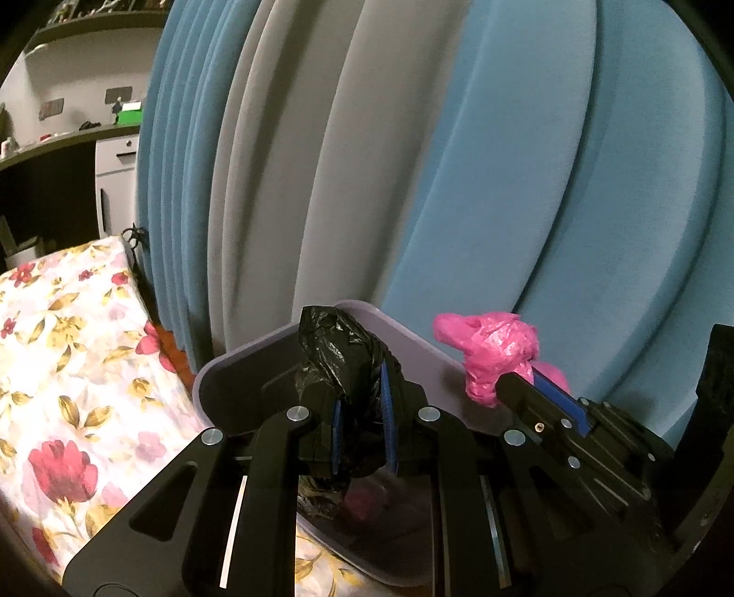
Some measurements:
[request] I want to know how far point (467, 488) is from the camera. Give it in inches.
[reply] 1.9 inches.
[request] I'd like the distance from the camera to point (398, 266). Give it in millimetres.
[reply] 314 millimetres.
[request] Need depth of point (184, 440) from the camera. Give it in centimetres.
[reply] 16.9 centimetres.
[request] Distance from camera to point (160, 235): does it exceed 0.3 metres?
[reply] Yes.
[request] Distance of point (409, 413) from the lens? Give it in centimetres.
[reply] 8.1 centimetres.
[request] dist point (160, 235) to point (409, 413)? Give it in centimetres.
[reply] 90.2 centimetres.
